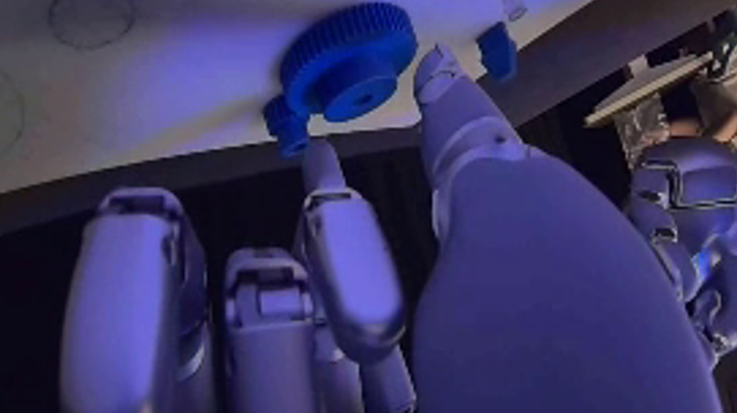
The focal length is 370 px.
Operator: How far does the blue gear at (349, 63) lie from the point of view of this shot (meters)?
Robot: About 0.137 m
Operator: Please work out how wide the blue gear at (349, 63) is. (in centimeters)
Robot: About 5.5 cm
